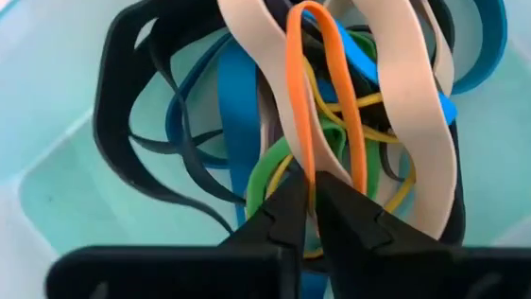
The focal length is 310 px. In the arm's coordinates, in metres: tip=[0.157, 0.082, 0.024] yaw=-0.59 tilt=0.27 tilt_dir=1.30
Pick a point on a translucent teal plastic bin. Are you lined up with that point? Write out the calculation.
Translucent teal plastic bin: at (58, 205)
Going straight down, the gripper lands at: (310, 162)
Gap right in the image ≈ -0.127 m
Gap up in the image ≈ -0.024 m
Image right, in the arm's axes = (cos(yaw), sin(yaw)) = (cos(-0.59), sin(-0.59)) = (0.831, -0.556)
Image up, in the arm's axes = (-sin(yaw), cos(yaw)) = (0.556, 0.831)
Move = gap right * image right + gap up * image up = -0.127 * (0.831, -0.556) + (-0.024) * (0.556, 0.831) = (-0.119, 0.051) m
Goal = tip + move = (0.157, 0.082) + (-0.119, 0.051) = (0.038, 0.133) m
Length of the move = sqrt((-0.119)^2 + 0.051^2) = 0.129 m
Lined up (within 0.02 m)? 0.129 >= 0.02, so no
